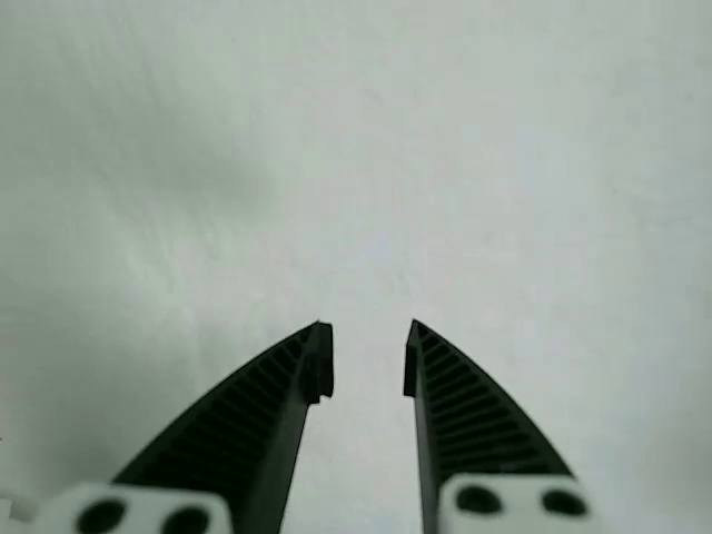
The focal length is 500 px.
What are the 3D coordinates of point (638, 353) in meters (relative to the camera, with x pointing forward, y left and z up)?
(0.200, -0.112, -0.034)

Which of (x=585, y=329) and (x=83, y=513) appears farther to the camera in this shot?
(x=585, y=329)

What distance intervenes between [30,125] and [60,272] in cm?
5.2

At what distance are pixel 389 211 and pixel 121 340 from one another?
0.12 metres

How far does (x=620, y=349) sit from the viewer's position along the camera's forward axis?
0.20 meters

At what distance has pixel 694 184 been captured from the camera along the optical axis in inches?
6.82

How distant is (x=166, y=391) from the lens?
0.21m

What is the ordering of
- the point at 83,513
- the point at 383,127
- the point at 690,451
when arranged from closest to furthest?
the point at 83,513
the point at 383,127
the point at 690,451

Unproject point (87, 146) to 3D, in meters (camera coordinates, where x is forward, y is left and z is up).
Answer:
(0.166, 0.088, 0.040)

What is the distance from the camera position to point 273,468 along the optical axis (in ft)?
0.29

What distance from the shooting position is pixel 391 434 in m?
0.21

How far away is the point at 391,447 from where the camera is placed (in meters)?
0.22

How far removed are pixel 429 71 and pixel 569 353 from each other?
121 mm

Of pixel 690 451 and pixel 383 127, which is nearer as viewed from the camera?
pixel 383 127

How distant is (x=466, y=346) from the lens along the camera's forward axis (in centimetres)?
19.8

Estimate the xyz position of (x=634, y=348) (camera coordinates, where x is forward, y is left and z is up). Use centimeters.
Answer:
(19.9, -11.0, -3.2)

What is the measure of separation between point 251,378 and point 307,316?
0.09 metres

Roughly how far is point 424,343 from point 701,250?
0.13 metres

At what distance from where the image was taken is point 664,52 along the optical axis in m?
0.16

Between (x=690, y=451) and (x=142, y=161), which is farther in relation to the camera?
(x=690, y=451)

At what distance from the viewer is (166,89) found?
16.0cm

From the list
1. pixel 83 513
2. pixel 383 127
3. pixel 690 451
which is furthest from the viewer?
pixel 690 451

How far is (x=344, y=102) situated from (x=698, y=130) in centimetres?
11.7
